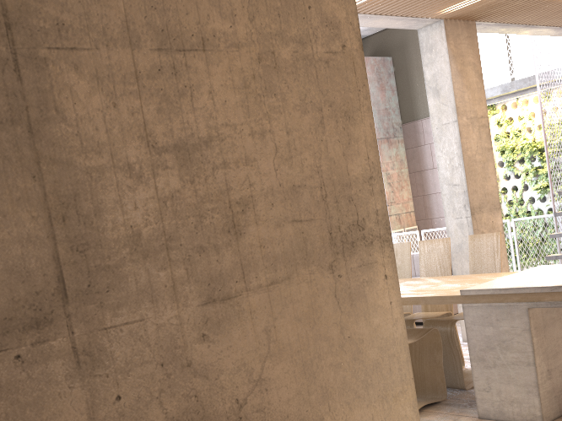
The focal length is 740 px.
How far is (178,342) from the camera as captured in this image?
2730 mm

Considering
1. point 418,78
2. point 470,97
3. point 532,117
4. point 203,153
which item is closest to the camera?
point 203,153

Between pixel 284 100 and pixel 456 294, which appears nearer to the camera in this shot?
pixel 284 100

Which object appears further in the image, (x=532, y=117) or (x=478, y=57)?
(x=532, y=117)

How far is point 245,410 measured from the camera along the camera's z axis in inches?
113

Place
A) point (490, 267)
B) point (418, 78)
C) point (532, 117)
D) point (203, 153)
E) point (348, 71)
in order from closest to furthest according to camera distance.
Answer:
point (203, 153) → point (348, 71) → point (490, 267) → point (532, 117) → point (418, 78)

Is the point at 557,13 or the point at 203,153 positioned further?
the point at 557,13

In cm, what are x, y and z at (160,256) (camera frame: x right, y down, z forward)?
(-44, 17, 273)

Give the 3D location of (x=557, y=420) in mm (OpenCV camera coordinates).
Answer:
(1805, 1365, 4672)

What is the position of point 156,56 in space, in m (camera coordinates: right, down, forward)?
(-0.46, -0.56, 2.83)

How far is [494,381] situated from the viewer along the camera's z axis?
4.86m

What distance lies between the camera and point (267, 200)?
3.08 metres

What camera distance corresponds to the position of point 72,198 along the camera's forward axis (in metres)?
2.55

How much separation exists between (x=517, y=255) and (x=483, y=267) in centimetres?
574

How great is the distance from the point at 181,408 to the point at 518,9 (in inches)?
249

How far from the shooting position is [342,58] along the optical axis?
344 cm

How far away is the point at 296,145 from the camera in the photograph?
3.21m

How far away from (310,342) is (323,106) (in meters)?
1.04

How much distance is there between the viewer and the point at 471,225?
750cm

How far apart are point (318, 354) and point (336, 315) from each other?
8.0 inches

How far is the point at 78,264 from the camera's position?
2528mm

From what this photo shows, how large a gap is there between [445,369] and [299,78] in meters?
3.50

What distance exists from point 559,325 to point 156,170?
10.6 feet
